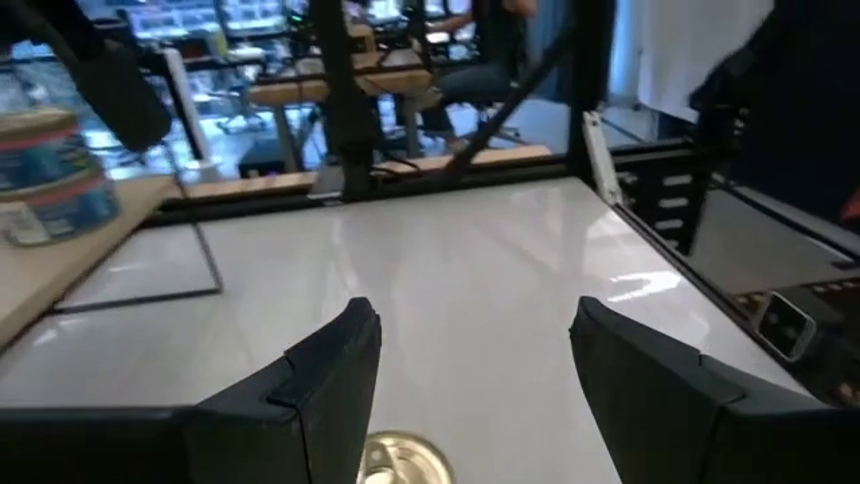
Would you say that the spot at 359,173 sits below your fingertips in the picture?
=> No.
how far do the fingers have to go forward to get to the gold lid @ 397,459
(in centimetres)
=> 10.6 centimeters.
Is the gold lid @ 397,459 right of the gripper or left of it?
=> Left.
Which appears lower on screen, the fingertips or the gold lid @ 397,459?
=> The gold lid @ 397,459.
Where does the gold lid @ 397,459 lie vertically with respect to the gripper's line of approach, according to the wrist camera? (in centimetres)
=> 15.5 centimeters down.
